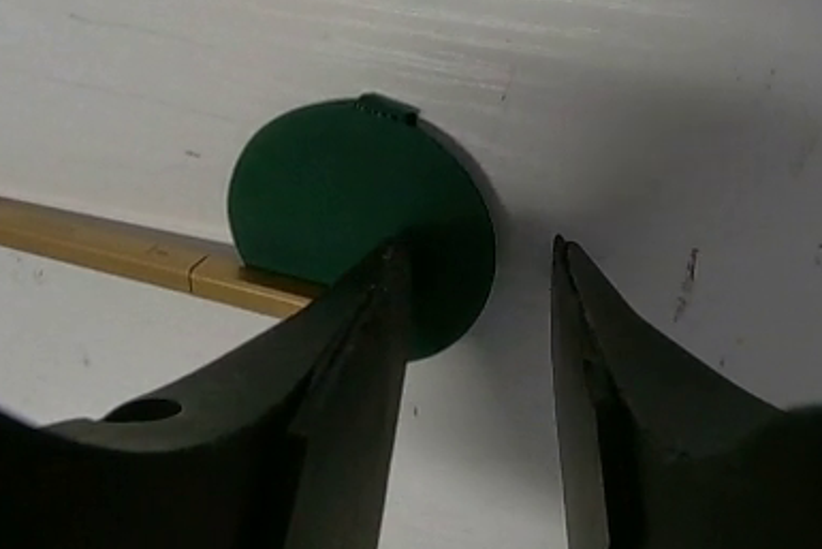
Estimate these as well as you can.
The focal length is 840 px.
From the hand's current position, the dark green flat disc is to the left.
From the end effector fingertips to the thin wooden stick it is 9.7 cm.
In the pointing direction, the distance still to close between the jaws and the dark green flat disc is 0.8 cm.
